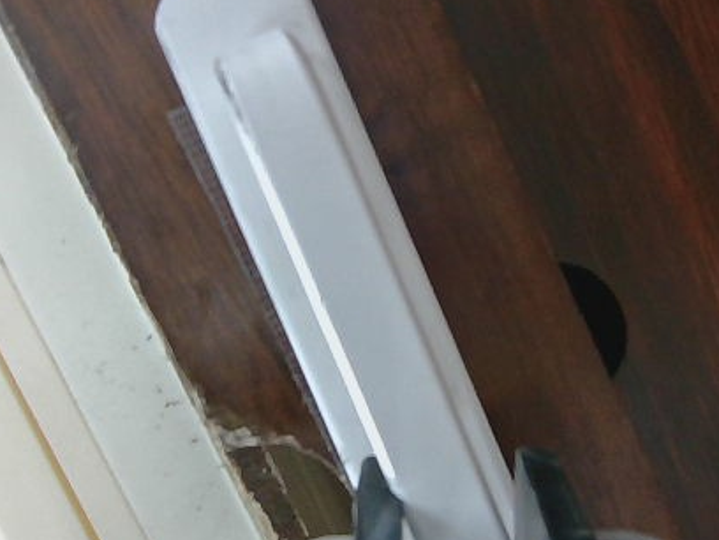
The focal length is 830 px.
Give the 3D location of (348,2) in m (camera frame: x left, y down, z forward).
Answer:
(0.002, -0.051, 0.159)

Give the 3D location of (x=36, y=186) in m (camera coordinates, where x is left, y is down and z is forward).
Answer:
(0.082, -0.021, 0.215)

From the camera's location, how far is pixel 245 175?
146mm

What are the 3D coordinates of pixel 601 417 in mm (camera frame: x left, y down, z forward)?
(-50, 30, 167)

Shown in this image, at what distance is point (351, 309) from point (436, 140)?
4.6 cm

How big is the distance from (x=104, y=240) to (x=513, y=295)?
0.110m

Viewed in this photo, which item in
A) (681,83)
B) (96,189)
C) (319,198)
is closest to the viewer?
(319,198)

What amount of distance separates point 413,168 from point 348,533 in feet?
0.337

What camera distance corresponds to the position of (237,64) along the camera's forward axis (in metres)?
0.133

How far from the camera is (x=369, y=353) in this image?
0.132m

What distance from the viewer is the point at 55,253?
215mm

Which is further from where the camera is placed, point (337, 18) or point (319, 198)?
point (337, 18)

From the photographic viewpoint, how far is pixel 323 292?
132mm

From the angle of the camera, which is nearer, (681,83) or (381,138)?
(381,138)

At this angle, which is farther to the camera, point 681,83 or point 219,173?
point 681,83

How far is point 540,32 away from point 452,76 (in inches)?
2.55

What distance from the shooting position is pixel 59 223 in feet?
0.706

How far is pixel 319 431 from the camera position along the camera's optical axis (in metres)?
0.161

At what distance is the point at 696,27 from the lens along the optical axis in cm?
21.5

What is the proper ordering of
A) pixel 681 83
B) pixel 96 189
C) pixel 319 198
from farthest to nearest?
pixel 681 83
pixel 96 189
pixel 319 198

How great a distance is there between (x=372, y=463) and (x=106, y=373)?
0.098 m

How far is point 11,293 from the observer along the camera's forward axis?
215mm
